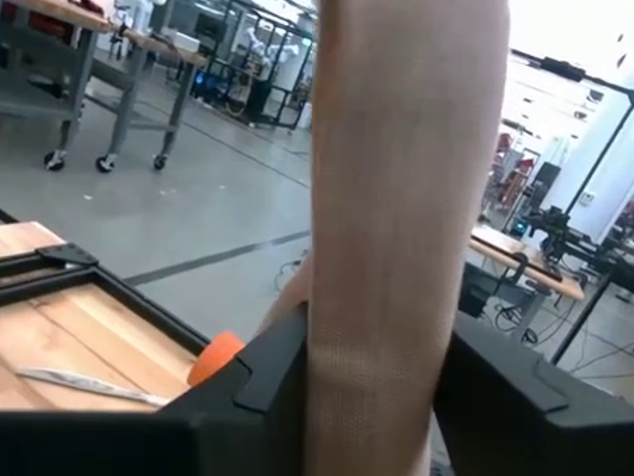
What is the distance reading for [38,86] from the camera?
10.264ft

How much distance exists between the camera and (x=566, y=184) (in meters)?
2.84

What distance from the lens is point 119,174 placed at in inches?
131.71

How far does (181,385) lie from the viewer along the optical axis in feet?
1.79

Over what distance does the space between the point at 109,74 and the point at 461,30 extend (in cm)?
360.9

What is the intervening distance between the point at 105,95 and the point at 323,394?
12.258 ft

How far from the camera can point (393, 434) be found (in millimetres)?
80

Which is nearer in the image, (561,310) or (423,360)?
(423,360)

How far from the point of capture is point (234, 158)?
16.397 ft

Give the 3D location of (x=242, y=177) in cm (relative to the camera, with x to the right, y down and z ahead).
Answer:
(-73.8, -60.6, 453.2)

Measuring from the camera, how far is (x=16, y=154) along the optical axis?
295.4 cm

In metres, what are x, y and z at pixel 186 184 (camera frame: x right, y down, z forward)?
(-1.070, -0.442, 3.742)

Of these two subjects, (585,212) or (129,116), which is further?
(129,116)

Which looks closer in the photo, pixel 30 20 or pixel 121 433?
pixel 121 433

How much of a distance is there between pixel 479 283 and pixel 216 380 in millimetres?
2693

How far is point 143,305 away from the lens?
63.8 cm

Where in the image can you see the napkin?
[386,196]

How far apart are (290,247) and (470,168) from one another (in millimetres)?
3323
